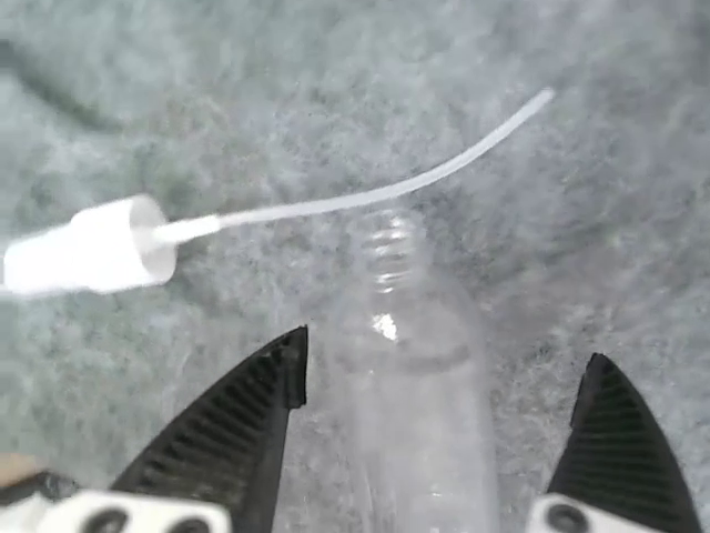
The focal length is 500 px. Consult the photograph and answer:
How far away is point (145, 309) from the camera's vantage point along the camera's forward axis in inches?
5.91

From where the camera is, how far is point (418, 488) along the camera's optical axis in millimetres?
176

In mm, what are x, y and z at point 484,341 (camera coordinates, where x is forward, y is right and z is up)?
(157, 38, -23)

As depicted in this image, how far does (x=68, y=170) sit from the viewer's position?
13.6 cm

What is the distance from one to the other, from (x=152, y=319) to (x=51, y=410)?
0.05m

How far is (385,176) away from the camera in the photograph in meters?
0.14

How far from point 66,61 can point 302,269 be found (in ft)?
0.26

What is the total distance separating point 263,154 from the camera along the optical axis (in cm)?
13.6

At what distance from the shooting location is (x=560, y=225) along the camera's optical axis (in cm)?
14.5

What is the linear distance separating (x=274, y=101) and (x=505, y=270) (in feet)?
0.27

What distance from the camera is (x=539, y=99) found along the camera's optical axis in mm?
133

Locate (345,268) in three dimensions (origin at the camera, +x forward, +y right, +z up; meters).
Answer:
(0.147, -0.006, 0.000)

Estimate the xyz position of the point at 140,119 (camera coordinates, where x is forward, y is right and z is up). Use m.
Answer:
(0.132, -0.059, 0.039)

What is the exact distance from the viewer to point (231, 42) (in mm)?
126

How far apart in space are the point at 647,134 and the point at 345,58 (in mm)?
84

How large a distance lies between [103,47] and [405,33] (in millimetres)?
76

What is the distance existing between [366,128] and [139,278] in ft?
0.23

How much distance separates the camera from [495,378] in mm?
162
